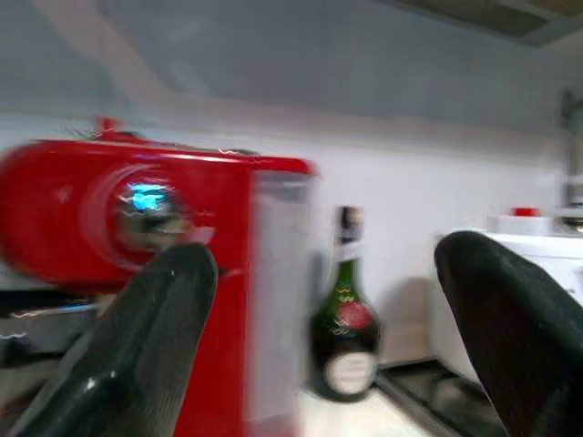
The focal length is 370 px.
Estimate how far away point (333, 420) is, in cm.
42.3
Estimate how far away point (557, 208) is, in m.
0.82
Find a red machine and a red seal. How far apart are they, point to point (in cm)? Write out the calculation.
Red machine: at (92, 205), depth: about 25.0 cm
Red seal: at (355, 316), depth: about 46.7 cm
Difference in the image plane: about 25.0 cm
Depth difference = 46.7 - 25.0 = 21.7 cm
Total distance = sqrt(difference in the image plane^2 + depth difference^2) = sqrt(25.0^2 + 21.7^2) = 33.1 cm
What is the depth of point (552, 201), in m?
0.81
